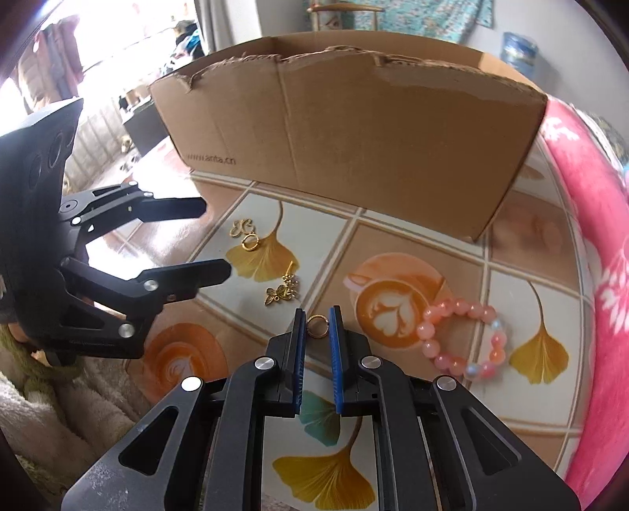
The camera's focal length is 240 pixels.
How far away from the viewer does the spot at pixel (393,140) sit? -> 11.2 cm
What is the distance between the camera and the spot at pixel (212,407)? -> 6.1 cm
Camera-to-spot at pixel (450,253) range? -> 14.2 cm
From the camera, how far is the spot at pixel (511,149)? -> 8.0 cm
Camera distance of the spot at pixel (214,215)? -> 18.1 cm
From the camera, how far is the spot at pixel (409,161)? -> 11.9 cm
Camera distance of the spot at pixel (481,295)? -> 12.3 cm
